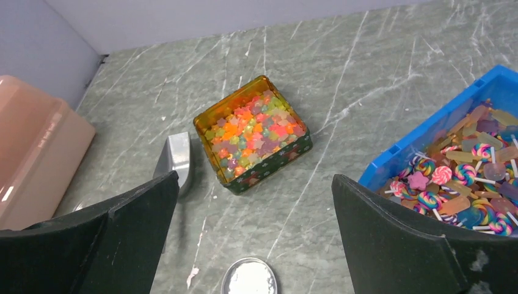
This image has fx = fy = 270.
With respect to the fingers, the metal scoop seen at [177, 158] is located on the left.
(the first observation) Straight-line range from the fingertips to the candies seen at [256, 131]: 37 centimeters.
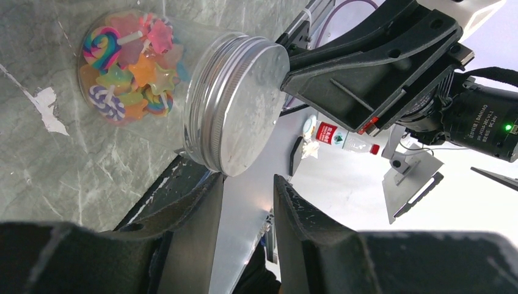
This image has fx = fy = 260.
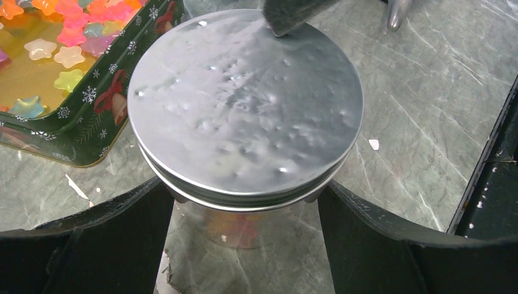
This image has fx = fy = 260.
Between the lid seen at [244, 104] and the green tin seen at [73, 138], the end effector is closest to the lid.
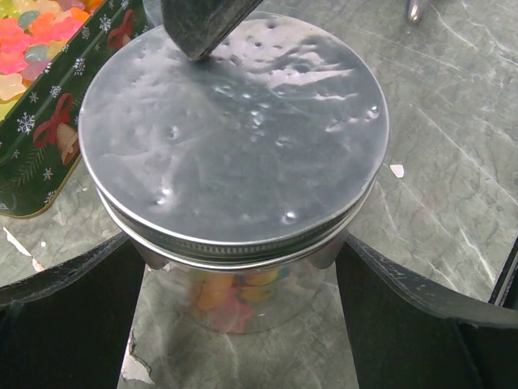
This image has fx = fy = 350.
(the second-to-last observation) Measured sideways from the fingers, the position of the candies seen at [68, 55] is 15 centimeters left.
